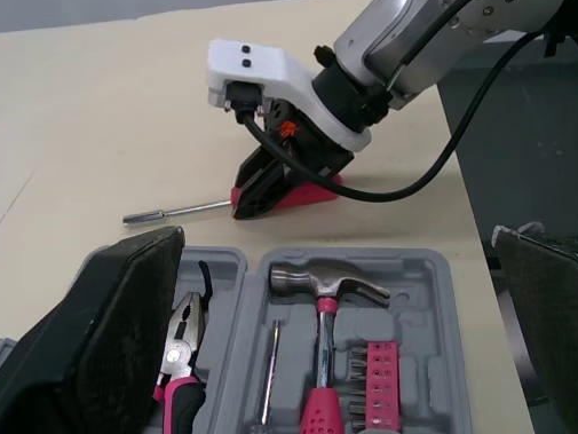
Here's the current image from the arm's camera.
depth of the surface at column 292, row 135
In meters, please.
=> 0.283 m
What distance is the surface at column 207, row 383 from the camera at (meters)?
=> 0.249 m
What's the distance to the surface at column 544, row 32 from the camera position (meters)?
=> 0.240 m
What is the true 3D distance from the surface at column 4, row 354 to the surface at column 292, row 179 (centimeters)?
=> 20.4 cm
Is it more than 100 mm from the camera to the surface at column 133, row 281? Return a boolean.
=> false
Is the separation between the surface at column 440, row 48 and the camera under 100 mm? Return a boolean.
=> false
